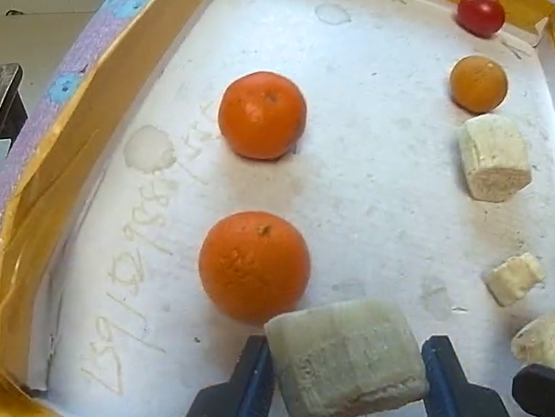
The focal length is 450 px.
is the pale slice at (345, 360) thinner than 0.6 inches across
True or false?
False
Which is closer to where the photo was taken from, the pale slice at (345, 360) or the red cherry tomato at (477, 12)?
pale slice
